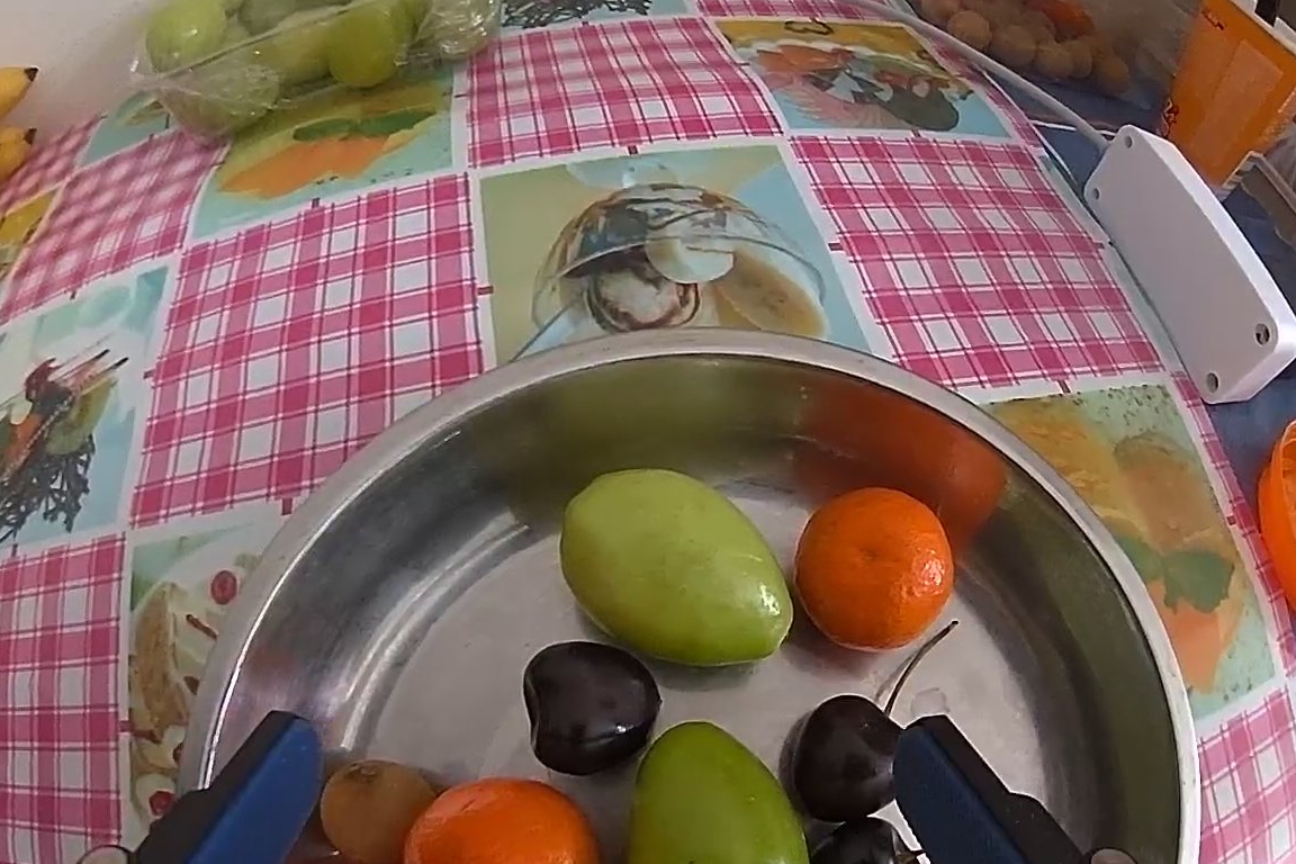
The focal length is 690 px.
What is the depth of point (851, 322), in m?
0.20
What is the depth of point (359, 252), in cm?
22.3
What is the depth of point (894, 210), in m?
0.22
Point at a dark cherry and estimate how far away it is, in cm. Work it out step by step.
Location: (591, 699)
Opposite edges: (582, 640), (604, 770)
Apparent span = √((604 − 582)² + (770 − 640)²) = 132 px
Actual span ≈ 2.8 cm
Distance from the camera = focal length × actual span / apparent span = 690 × 2.8 / 132 = 14.6 cm
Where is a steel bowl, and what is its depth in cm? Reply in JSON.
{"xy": [397, 608], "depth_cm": 16.4}
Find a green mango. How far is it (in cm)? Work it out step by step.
Location: (666, 563)
Opposite edges: (580, 491), (770, 653)
Apparent span = √((770 − 580)² + (653 − 491)²) = 250 px
Actual span ≈ 5.3 cm
Distance from the camera = focal length × actual span / apparent span = 690 × 5.3 / 250 = 14.6 cm
